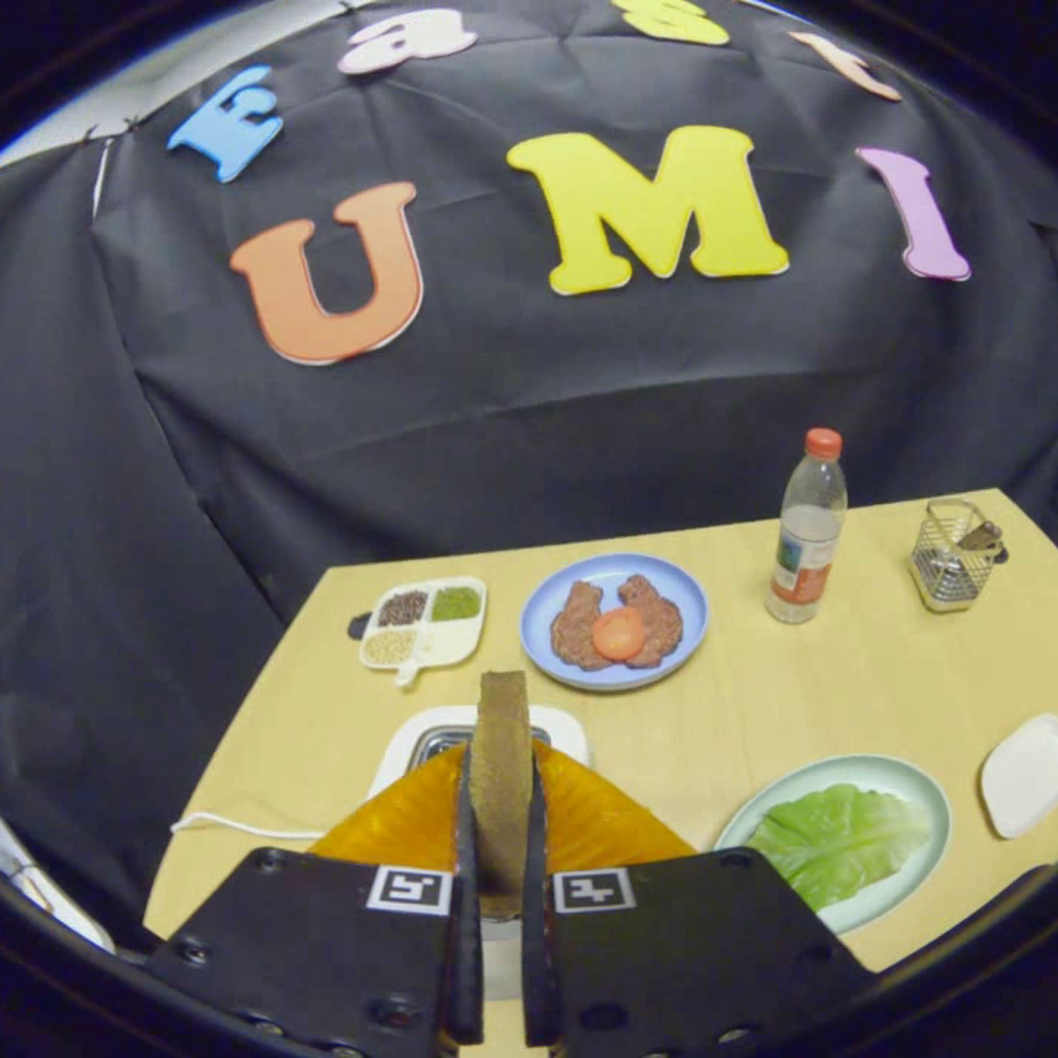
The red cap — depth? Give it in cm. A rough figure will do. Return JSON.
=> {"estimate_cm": 34}
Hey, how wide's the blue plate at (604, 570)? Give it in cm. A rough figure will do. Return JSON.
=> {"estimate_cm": 21}
